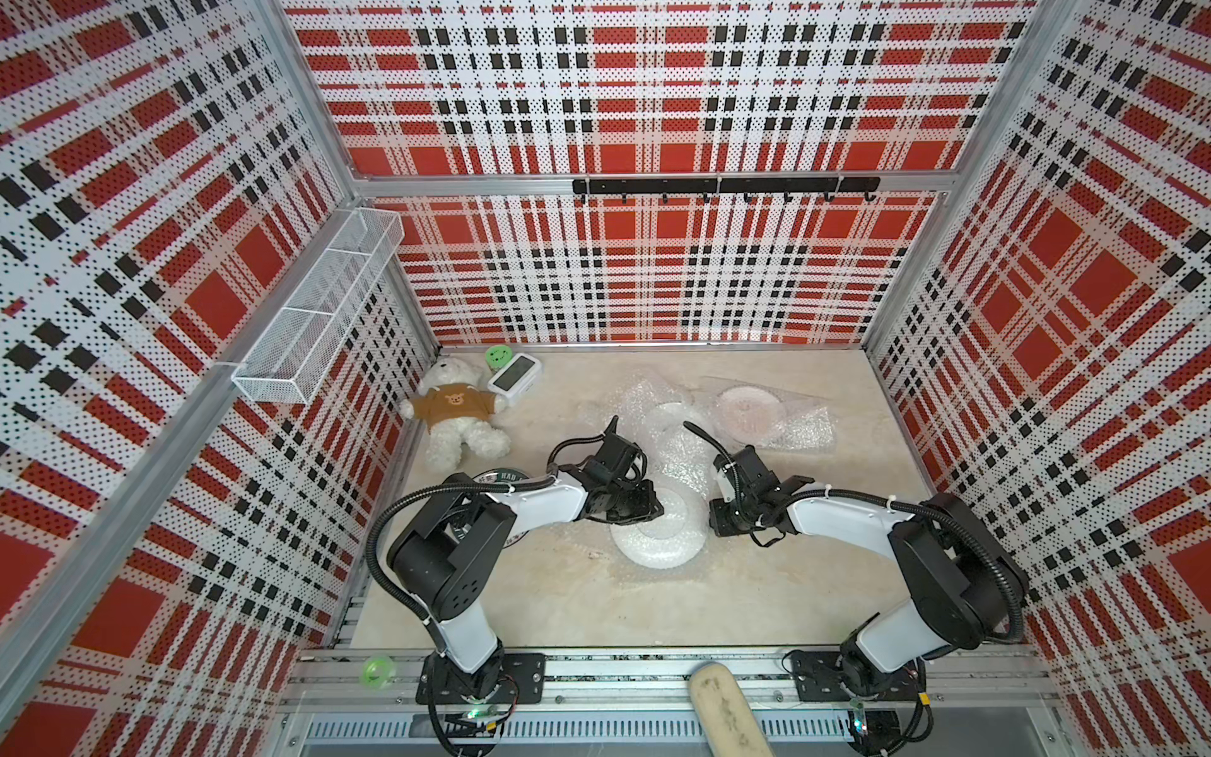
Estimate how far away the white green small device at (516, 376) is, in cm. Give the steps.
Real size ≈ 13.2 cm
Endpoints: (497, 395), (535, 357)
Size in pixels = √((535 − 497)² + (395 − 357)²) = 54 px
Focal length ≈ 460 px
Distance from the camera = focal length × real size / size in pixels = 460 × 13.2 / 54 = 112.4 cm
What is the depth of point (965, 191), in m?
0.905
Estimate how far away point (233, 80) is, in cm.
66.5
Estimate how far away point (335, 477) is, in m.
0.878
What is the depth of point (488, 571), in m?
0.497
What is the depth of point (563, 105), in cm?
81.8
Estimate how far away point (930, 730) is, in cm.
65.9
